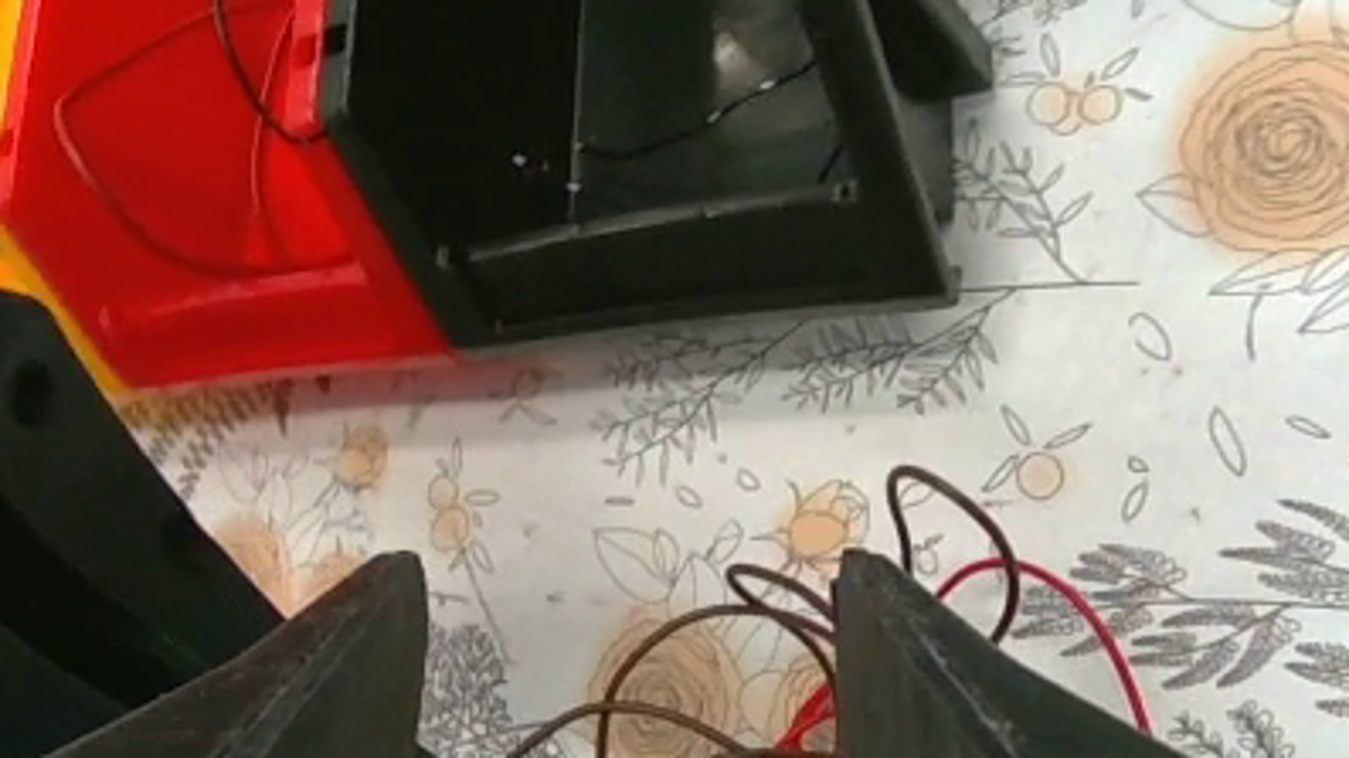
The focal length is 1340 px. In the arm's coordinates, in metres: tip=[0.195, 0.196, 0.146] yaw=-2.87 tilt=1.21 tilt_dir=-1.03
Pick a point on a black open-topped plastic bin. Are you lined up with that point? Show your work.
Black open-topped plastic bin: pixel (650, 42)
Going straight down, the gripper lands at: (1026, 660)
Gap right in the image ≈ -0.081 m
Gap up in the image ≈ 0.152 m
Image right, in the arm's axes = (cos(yaw), sin(yaw)) = (cos(-2.87), sin(-2.87)) = (-0.963, -0.268)
Image up, in the arm's axes = (-sin(yaw), cos(yaw)) = (0.268, -0.963)
Move = gap right * image right + gap up * image up = -0.081 * (-0.963, -0.268) + 0.152 * (0.268, -0.963) = (0.119, -0.125) m
Target = tip + move = (0.195, 0.196) + (0.119, -0.125) = (0.314, 0.071) m
Length of the move = sqrt(0.119^2 + (-0.125)^2) = 0.173 m
Lined up (within 0.02 m)? 0.173 >= 0.02, so no
